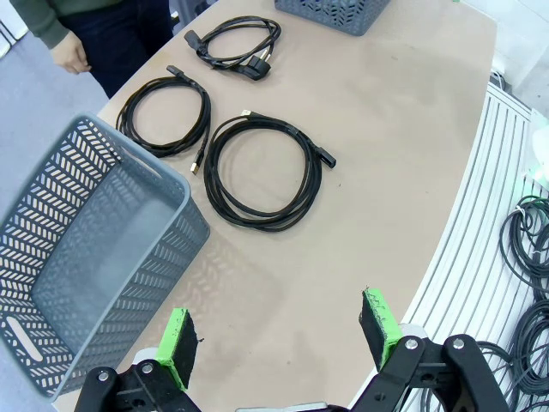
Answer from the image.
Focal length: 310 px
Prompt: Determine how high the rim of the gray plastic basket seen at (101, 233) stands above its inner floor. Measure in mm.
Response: 119 mm

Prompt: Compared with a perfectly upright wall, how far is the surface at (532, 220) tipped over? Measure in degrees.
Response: 77°

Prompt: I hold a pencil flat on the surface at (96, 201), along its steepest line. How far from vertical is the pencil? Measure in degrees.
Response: 88°

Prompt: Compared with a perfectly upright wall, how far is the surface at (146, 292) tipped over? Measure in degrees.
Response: 0°

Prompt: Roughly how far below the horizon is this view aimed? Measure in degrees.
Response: 71°

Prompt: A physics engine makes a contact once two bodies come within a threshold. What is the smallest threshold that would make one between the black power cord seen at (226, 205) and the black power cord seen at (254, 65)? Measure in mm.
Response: 66 mm

